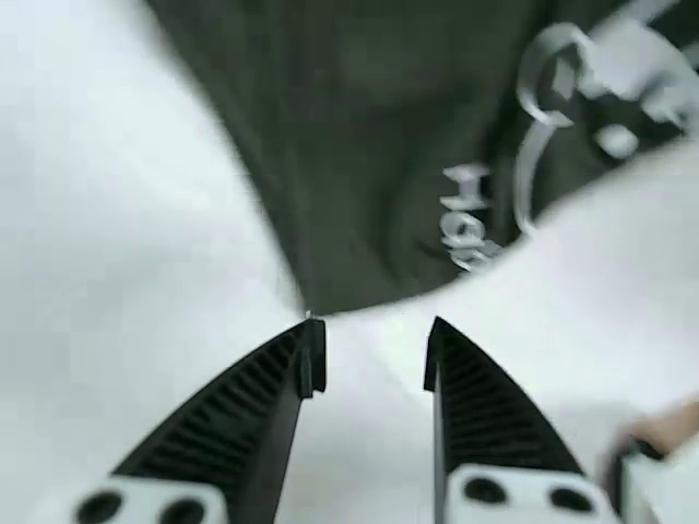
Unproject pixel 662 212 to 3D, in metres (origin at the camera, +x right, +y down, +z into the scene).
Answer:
(0.133, -0.021, 0.210)

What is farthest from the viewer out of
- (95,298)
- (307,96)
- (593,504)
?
(95,298)

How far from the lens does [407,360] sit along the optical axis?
246 mm

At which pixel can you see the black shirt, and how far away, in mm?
(362, 142), 206 mm

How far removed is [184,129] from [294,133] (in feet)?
0.154

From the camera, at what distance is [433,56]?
19.1cm

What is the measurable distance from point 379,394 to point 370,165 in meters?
0.118

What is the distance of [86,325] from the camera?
25.2 centimetres

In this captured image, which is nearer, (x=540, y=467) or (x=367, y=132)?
(x=540, y=467)

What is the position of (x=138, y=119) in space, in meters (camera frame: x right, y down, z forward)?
(-0.088, -0.060, 0.208)

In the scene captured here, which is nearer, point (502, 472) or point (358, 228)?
point (502, 472)

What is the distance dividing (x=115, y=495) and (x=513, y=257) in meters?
0.187

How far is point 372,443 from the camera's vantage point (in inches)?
10.47

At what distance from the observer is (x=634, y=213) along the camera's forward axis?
0.691ft

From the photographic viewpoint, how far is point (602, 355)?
0.236 meters

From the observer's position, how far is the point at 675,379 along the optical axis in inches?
9.34

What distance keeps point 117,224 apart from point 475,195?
162 millimetres

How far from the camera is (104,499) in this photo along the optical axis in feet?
0.240
